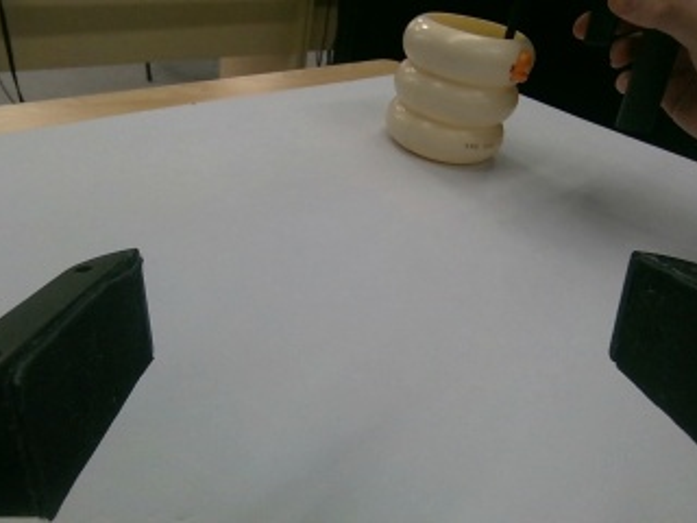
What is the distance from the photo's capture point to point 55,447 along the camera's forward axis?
0.204 ft

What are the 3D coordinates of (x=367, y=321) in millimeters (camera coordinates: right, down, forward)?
(9, 30, 236)

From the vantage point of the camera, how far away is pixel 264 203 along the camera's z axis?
302mm

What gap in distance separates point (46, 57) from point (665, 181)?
1512 millimetres

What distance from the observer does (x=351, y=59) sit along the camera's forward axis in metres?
1.510

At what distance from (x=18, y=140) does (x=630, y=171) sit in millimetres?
509

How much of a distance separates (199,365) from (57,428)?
0.452 feet

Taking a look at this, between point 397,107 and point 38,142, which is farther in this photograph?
point 397,107

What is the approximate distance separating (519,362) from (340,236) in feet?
0.404

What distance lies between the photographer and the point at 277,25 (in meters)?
1.749

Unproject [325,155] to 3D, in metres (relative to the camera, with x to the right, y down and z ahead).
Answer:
(-0.018, -0.083, 0.371)

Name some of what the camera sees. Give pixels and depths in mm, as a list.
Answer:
- cream ribbed holder (456, 88): 359 mm

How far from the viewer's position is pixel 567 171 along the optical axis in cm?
42.7

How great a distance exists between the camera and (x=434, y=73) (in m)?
0.359

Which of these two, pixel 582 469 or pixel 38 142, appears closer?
pixel 582 469

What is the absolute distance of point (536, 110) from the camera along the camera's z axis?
1.794 feet

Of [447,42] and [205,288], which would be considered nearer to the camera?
[205,288]

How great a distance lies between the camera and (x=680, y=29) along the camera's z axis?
0.282 meters
